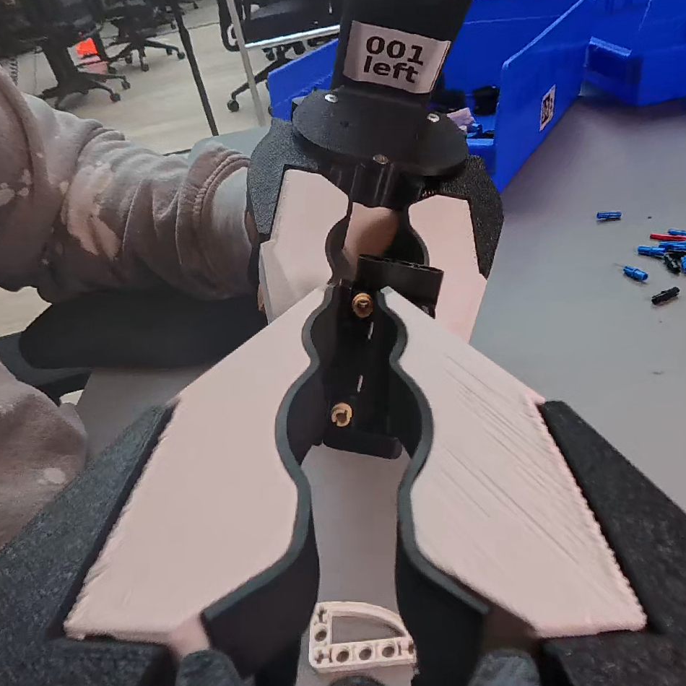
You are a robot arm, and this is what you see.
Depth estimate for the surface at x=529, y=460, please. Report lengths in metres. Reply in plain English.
The range from the camera to the surface at x=529, y=460 is 0.08 m.

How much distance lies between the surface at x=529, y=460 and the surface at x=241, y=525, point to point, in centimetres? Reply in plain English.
The distance separating the surface at x=529, y=460 and the surface at x=241, y=525 is roughly 4 cm.

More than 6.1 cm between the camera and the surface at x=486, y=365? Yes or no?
Yes.

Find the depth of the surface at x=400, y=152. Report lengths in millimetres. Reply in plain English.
The distance from the camera to the surface at x=400, y=152 is 227 mm.

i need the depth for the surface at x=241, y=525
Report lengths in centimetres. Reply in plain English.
The distance from the camera to the surface at x=241, y=525 is 7 cm.

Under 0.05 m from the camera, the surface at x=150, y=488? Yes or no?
No.

